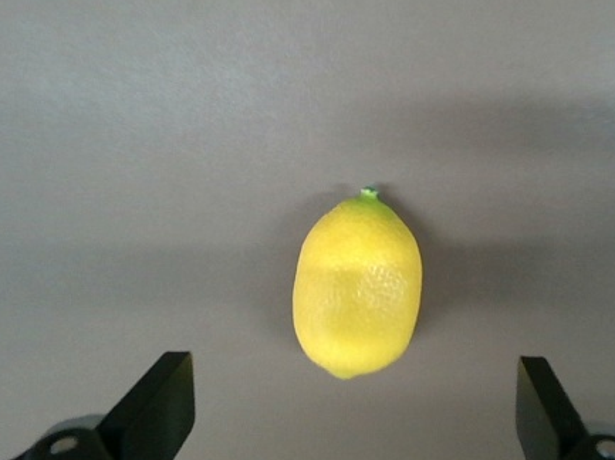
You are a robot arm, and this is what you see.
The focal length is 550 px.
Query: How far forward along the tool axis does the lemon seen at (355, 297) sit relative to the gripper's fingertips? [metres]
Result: Still 0.083 metres.
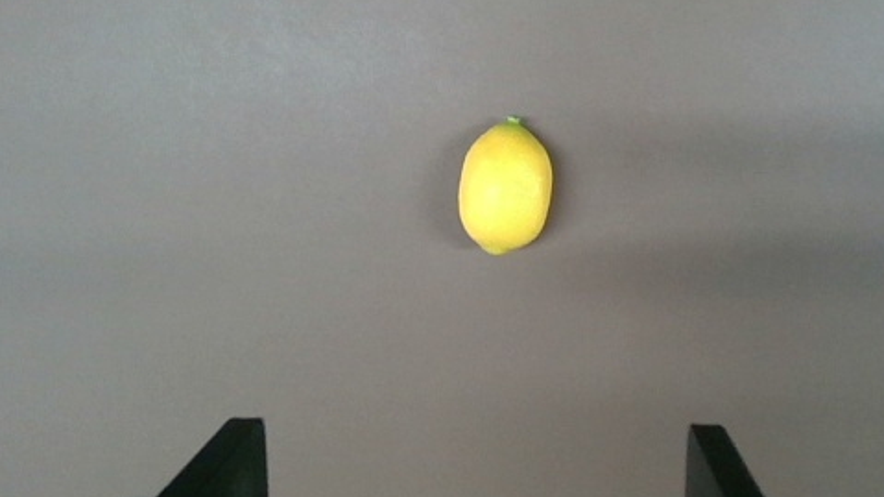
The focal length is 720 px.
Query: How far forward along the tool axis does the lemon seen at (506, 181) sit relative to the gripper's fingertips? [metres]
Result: Still 0.304 metres.
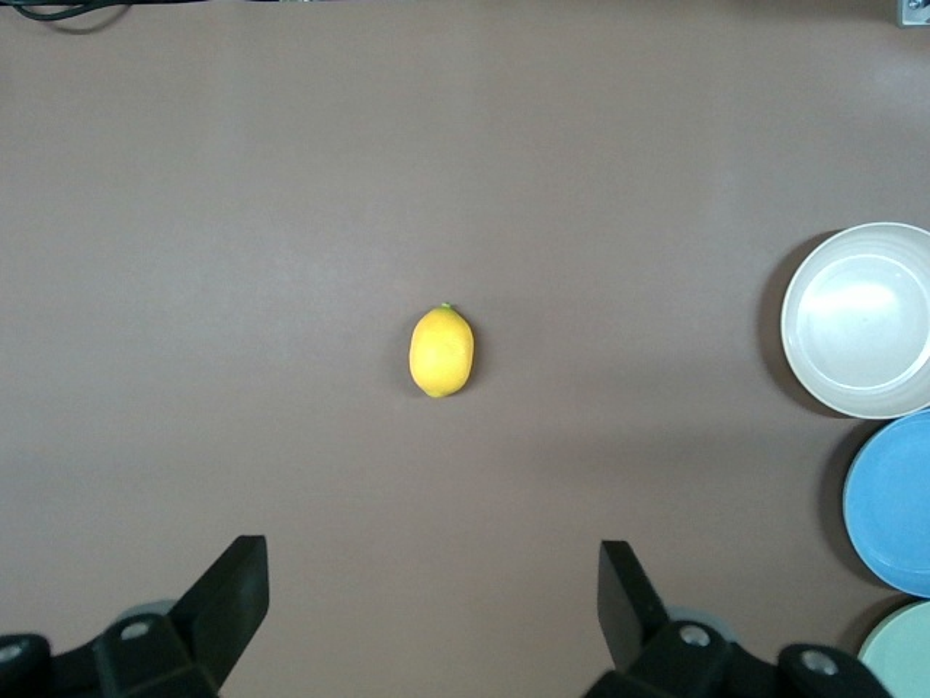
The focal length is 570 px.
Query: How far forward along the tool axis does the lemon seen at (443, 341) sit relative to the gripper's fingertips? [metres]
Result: Still 0.377 metres.
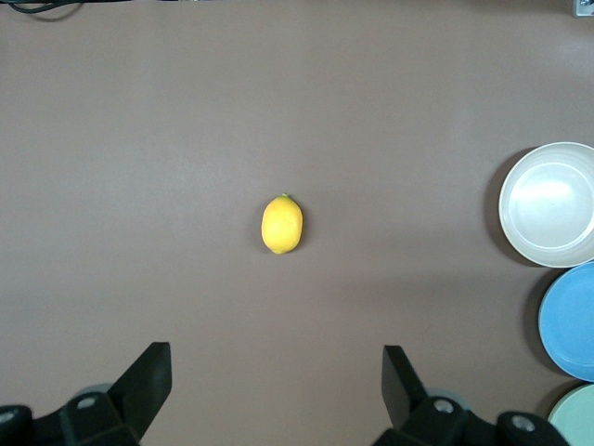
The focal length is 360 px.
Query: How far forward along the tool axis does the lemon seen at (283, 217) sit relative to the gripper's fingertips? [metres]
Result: Still 0.377 metres.
